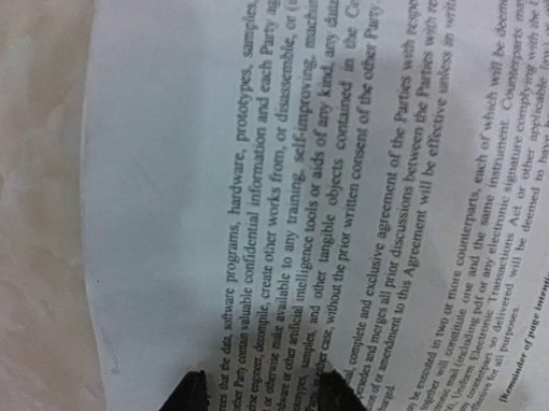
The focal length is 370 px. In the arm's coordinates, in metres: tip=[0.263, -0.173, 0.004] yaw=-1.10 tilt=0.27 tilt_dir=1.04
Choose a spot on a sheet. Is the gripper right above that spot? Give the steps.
Sheet: at (345, 143)
Spot straight below the gripper: (263, 389)
Offset right in the image ≈ 0.018 m
Offset up in the image ≈ 0.067 m
Image right, in the arm's axes = (cos(yaw), sin(yaw)) = (cos(-1.10), sin(-1.10)) = (0.454, -0.891)
Image up, in the arm's axes = (-sin(yaw), cos(yaw)) = (0.891, 0.454)
Move = offset right × image right + offset up × image up = 0.018 × (0.454, -0.891) + 0.067 × (0.891, 0.454) = (0.068, 0.014) m
Target = tip + move = (0.263, -0.173) + (0.068, 0.014) = (0.331, -0.159) m
Length of the move = √(0.068² + 0.014²) = 0.069 m
Lined up (within 0.02 m)? 0.069 ≥ 0.02, so no
